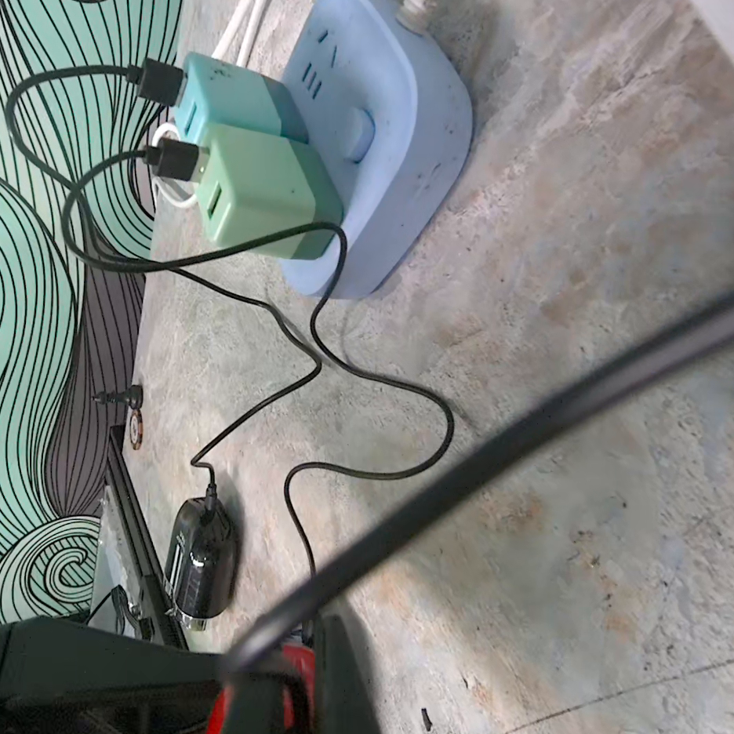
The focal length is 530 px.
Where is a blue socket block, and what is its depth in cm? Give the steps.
Pixel: (233, 96)
Edge pixels: (181, 95), (302, 121)
Apparent size = sqrt((302 - 181)**2 + (121 - 95)**2) = 124 px
Actual size ~ 4.9 cm
Distance from the camera = focal length * actual size / apparent size = 530 * 4.9 / 124 = 20.9 cm
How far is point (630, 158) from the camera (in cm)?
13.4
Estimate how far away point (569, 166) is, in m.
0.147
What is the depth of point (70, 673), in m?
0.137
